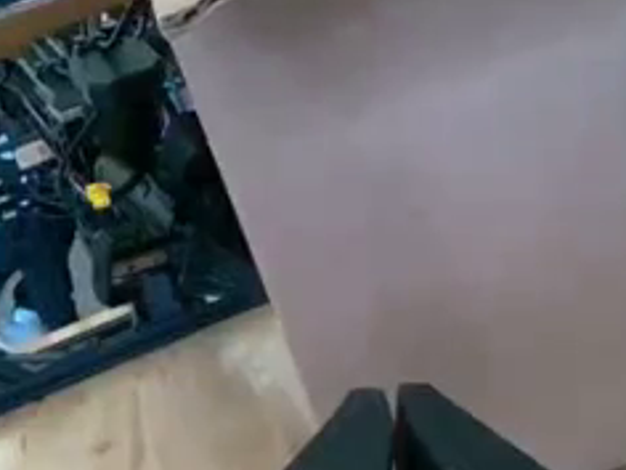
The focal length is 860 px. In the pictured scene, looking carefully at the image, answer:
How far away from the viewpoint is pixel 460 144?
0.318 m

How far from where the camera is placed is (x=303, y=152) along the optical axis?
0.313m

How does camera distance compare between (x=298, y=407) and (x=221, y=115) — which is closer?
(x=221, y=115)

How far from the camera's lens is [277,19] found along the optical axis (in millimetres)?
299

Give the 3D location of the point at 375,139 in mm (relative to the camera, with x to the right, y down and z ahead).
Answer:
(23, -34, 314)

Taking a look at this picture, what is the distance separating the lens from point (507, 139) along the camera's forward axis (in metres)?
0.319

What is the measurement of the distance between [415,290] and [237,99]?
0.099 metres

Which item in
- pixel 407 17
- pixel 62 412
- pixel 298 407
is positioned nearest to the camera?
pixel 407 17

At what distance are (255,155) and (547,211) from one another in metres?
0.114

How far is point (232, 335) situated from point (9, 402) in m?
0.208

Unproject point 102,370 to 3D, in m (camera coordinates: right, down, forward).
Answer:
(-0.186, 0.120, 0.757)

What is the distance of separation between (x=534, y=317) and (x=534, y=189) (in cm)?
5.3

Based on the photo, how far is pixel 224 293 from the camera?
2.409ft

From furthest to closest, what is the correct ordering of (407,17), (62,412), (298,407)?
(62,412) > (298,407) > (407,17)

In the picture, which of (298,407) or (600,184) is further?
(298,407)

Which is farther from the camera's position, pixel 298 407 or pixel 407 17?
pixel 298 407

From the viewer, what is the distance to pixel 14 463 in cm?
62.8

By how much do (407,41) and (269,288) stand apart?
0.339 feet

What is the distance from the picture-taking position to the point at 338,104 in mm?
309

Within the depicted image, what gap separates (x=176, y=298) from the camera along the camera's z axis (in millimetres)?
775

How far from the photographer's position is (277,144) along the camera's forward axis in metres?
0.311

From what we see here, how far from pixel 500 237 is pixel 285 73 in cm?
10.3

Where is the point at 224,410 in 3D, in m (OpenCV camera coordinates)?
(-0.061, 0.121, 0.589)
